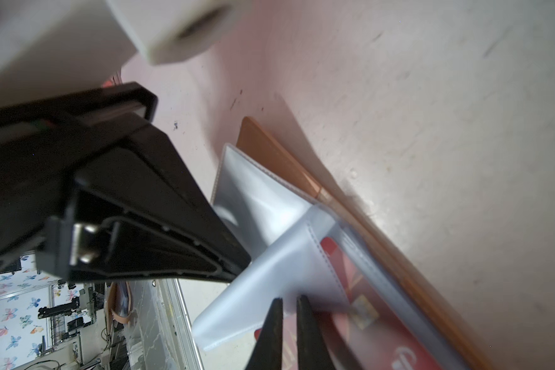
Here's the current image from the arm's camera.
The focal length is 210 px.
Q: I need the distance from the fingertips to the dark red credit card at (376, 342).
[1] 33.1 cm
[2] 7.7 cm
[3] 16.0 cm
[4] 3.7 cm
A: [4]
